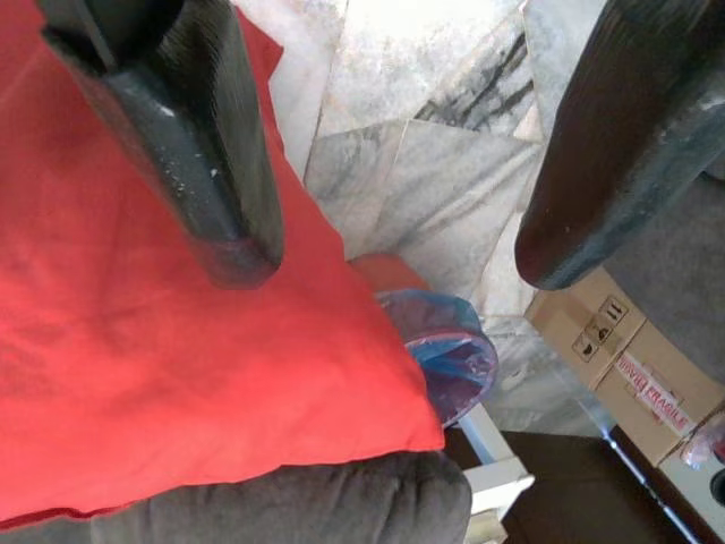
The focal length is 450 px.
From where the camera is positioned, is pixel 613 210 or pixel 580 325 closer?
pixel 613 210

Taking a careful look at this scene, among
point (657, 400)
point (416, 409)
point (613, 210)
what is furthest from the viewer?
point (657, 400)

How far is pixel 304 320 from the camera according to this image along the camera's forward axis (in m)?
0.245

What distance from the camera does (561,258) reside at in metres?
0.086

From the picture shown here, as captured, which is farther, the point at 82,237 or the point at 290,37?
the point at 290,37

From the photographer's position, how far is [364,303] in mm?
280

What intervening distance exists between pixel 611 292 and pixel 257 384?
885 mm

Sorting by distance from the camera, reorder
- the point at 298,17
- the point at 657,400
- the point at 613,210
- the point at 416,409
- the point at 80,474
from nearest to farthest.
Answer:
1. the point at 613,210
2. the point at 80,474
3. the point at 416,409
4. the point at 298,17
5. the point at 657,400

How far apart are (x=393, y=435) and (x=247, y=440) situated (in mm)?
89

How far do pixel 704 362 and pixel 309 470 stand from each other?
582 mm

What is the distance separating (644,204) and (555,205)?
0.020 meters

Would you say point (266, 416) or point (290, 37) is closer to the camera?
point (266, 416)

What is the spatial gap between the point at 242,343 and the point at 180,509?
120 millimetres

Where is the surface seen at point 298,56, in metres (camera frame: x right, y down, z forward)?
(-0.089, -0.294, 0.589)

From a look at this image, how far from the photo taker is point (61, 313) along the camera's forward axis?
0.638 feet

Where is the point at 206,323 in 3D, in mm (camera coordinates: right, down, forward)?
(-79, 23, 221)

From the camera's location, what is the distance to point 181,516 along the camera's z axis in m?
0.261

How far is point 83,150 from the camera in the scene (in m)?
0.235

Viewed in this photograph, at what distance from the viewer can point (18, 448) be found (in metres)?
0.181

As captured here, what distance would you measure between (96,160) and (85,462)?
152 millimetres

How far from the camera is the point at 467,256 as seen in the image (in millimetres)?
926

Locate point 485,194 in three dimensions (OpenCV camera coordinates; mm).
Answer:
(226, -156, 839)

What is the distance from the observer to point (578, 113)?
77 mm
